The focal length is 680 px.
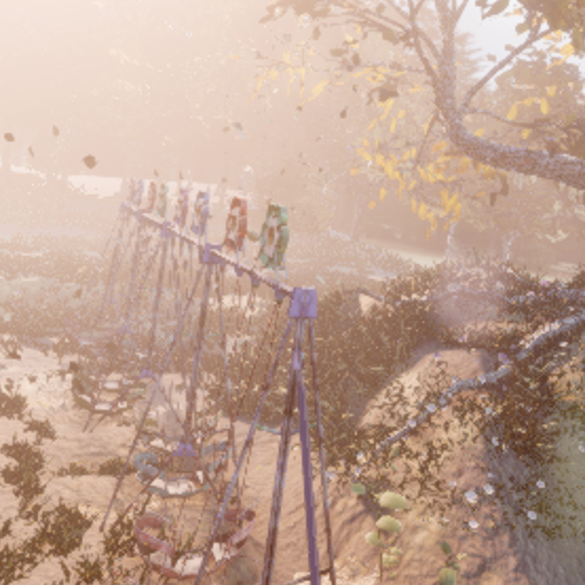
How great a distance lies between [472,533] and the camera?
1629 centimetres

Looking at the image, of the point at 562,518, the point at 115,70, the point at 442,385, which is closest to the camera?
the point at 562,518

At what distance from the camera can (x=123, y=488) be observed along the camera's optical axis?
1878 centimetres

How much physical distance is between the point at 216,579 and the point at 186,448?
268 cm

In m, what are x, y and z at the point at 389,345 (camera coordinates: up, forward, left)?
(-1.58, 23.11, -3.38)

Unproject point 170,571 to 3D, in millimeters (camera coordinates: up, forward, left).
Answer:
(-5048, 14476, 2162)

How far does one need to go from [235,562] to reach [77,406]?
1029cm

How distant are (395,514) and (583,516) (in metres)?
4.48

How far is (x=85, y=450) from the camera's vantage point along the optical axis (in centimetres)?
2092

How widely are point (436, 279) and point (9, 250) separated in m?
34.1

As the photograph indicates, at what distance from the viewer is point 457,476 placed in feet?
57.2

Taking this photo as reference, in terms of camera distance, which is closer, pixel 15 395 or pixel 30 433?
pixel 30 433

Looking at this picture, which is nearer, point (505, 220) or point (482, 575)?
point (482, 575)

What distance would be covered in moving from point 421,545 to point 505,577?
1901mm

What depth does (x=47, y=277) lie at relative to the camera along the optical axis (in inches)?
1633

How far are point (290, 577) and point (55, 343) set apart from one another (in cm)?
1855

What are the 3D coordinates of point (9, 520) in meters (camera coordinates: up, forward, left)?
(-4.29, 15.49, 5.48)

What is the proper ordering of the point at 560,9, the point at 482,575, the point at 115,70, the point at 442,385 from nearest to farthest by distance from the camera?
the point at 482,575 → the point at 560,9 → the point at 442,385 → the point at 115,70

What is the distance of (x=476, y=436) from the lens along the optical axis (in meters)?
17.9

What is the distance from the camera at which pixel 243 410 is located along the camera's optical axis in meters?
24.2

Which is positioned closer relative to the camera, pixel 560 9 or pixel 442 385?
pixel 560 9

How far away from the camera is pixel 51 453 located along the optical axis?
20.3 m

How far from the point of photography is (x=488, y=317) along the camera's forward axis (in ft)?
77.3
